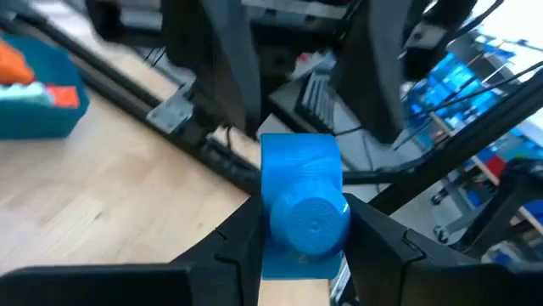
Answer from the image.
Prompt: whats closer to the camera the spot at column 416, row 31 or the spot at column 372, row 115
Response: The spot at column 372, row 115

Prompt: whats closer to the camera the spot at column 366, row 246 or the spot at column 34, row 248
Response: The spot at column 366, row 246

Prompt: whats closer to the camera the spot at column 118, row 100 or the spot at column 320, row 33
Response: The spot at column 320, row 33

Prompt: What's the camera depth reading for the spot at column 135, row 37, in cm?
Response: 13.7 centimeters

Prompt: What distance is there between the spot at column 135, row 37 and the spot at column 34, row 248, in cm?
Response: 26.8 centimeters

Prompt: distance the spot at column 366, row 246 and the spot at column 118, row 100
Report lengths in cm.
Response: 50.2 centimeters

